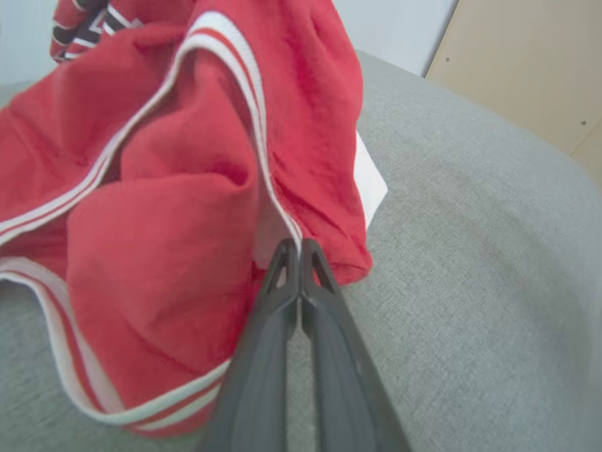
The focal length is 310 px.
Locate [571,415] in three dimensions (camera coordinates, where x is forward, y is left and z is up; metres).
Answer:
(0.150, -0.141, -0.098)

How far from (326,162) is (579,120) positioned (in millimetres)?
1110

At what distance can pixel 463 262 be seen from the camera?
0.218m

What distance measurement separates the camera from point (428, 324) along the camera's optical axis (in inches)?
6.67

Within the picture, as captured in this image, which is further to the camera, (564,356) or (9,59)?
(9,59)

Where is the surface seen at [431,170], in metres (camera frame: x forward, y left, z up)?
(0.299, -0.126, 0.054)

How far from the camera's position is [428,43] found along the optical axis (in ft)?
3.456

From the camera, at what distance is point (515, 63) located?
0.914m

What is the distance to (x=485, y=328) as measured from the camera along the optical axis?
0.590 ft

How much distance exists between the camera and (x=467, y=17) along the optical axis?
958mm

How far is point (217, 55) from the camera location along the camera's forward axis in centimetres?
9.3

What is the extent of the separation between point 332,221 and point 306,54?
6.6cm

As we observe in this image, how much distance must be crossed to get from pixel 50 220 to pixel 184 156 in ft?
0.230

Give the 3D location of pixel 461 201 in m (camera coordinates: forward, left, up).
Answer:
(0.277, -0.144, 0.022)

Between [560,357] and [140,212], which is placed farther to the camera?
[560,357]

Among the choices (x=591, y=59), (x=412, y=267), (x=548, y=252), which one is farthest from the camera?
(x=591, y=59)

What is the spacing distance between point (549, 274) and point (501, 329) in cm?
8.7

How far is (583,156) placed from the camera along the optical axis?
0.894 m

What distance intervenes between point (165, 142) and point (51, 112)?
74 millimetres

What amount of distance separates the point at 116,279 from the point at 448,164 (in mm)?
321

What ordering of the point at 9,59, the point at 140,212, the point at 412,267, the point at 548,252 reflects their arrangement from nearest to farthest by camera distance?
the point at 140,212
the point at 412,267
the point at 548,252
the point at 9,59

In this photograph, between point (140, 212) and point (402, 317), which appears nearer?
point (140, 212)

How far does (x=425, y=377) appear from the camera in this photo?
0.478ft
